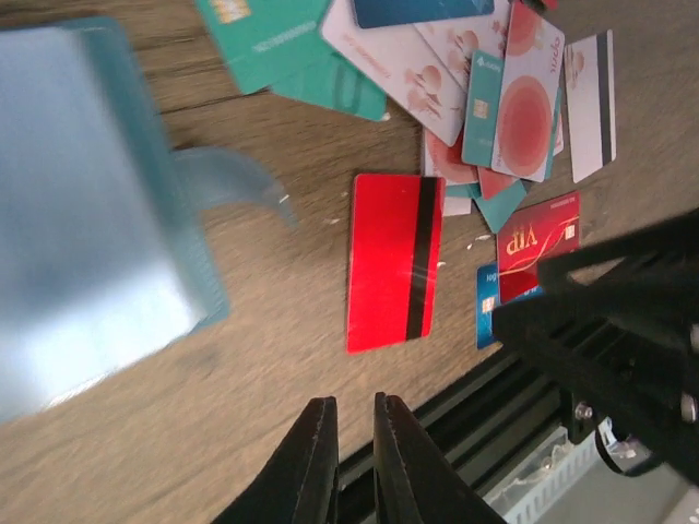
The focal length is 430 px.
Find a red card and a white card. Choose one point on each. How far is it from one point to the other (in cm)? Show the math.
Red card: pixel (393, 263), depth ≈ 20.9 cm
White card: pixel (590, 104), depth ≈ 27.7 cm
Gap across the image ≈ 17.1 cm
Depth gap = 27.7 - 20.9 = 6.8 cm
Straight-line distance = √(gap across the image² + depth gap²) = √(17.1² + 6.8²) = 18.4 cm
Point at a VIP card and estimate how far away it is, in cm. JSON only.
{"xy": [535, 246], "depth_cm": 27.3}
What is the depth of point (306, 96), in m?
0.169
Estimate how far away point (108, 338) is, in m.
0.130
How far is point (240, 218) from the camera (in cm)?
16.5
